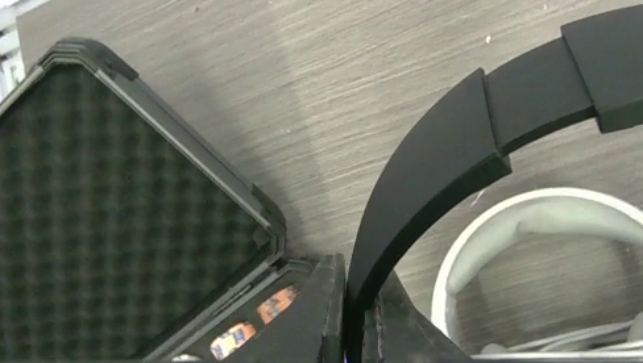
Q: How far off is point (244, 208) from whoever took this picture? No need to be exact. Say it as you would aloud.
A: four hundred twenty-two millimetres
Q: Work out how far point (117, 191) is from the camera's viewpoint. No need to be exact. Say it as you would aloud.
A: four hundred thirty-three millimetres
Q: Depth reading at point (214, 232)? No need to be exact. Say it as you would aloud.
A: four hundred fifty millimetres
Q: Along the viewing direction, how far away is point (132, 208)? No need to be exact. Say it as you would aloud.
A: four hundred forty-one millimetres
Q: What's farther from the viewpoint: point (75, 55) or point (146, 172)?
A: point (146, 172)
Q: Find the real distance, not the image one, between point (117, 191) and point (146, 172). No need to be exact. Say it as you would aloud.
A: twenty-eight millimetres
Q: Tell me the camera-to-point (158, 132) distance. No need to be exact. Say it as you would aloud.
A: three hundred ninety-two millimetres
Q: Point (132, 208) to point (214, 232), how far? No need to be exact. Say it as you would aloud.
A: sixty-three millimetres
